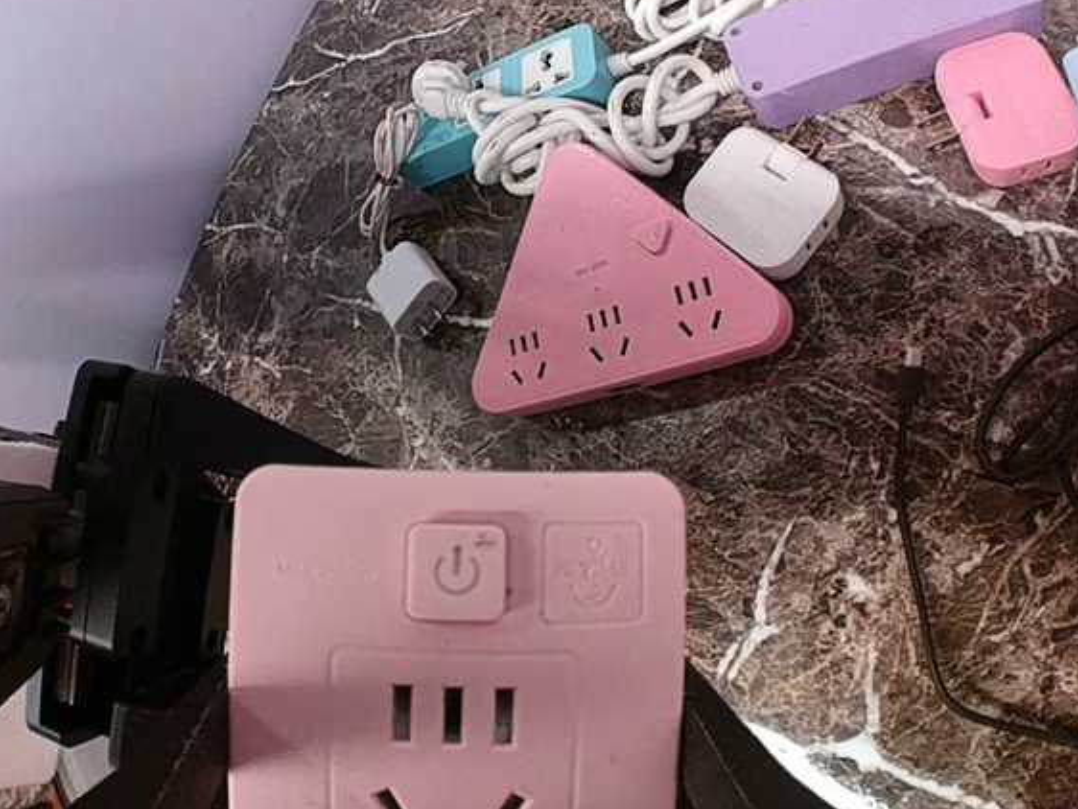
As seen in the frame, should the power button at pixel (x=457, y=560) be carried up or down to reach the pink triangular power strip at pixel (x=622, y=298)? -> Up.
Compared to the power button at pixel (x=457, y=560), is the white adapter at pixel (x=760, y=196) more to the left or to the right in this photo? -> Right.
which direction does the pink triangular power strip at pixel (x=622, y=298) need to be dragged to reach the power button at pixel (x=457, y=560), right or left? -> Left.
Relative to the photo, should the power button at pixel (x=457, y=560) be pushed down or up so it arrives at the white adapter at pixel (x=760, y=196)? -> Up.
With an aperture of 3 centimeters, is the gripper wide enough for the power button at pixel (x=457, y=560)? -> Yes.
